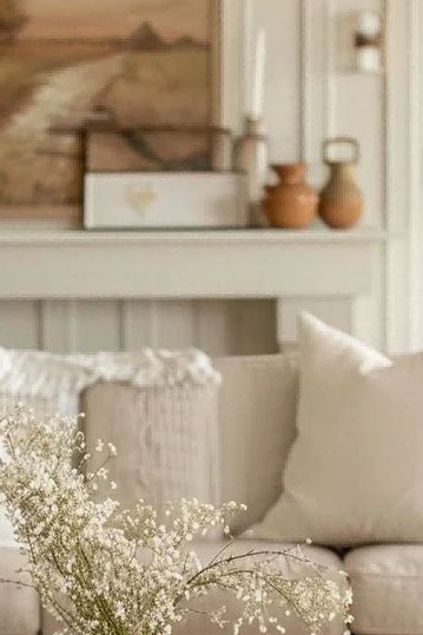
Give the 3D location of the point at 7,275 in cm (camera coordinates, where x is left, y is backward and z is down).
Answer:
(66, -488, -14)

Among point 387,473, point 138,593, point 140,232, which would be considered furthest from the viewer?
point 140,232

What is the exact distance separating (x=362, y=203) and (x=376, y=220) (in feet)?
0.54

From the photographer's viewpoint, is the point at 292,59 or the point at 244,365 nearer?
the point at 244,365

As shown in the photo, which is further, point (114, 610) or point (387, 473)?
point (387, 473)

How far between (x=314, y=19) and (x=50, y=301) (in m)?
1.29

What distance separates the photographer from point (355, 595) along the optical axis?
2.96 meters

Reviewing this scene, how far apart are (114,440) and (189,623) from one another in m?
0.64

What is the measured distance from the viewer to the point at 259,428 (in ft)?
11.7

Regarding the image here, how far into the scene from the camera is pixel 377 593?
2.96 meters

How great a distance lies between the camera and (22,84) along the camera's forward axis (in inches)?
199

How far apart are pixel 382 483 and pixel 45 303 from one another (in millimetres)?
2122

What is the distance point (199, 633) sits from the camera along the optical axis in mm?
2947

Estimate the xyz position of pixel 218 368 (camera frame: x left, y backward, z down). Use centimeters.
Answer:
(-2, -363, 12)

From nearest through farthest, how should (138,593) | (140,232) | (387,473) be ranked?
(138,593) → (387,473) → (140,232)

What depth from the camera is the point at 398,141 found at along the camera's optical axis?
16.9ft

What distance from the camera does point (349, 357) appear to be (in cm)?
342

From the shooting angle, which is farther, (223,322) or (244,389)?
(223,322)

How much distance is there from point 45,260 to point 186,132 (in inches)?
25.6

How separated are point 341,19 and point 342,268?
866 mm

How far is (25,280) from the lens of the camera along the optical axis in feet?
16.0

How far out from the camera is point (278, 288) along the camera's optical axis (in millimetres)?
4909

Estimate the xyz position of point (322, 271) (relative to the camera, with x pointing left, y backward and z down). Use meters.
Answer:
(-0.36, -4.92, -0.15)
